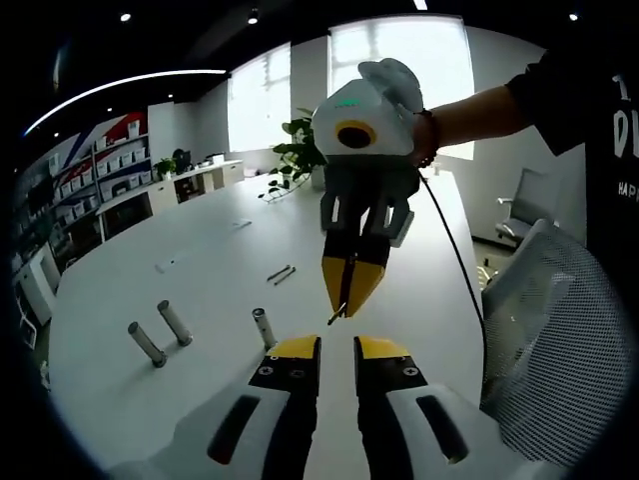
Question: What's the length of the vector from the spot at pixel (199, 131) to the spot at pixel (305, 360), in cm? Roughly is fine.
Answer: ~585 cm

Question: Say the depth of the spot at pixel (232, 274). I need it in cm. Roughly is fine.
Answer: Estimated at 35 cm.

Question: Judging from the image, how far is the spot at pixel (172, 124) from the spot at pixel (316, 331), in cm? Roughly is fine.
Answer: 569 cm or so.

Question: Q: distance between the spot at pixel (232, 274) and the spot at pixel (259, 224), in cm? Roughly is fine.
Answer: Close to 23 cm.

